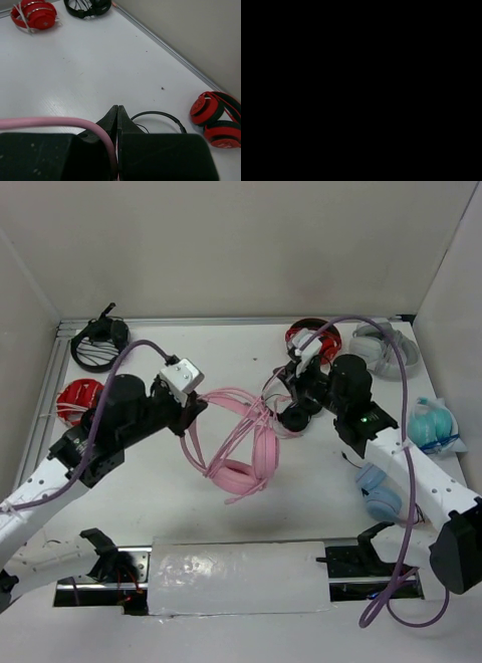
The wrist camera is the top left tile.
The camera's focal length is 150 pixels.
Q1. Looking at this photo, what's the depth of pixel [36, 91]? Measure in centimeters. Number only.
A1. 41.1

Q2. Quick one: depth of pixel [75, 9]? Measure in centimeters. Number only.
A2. 55.9

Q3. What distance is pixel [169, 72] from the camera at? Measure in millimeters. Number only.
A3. 517

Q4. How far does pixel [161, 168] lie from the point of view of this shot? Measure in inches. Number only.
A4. 1.1

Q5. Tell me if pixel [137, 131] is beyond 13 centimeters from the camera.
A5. no

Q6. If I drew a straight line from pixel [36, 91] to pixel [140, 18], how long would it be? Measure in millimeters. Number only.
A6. 509

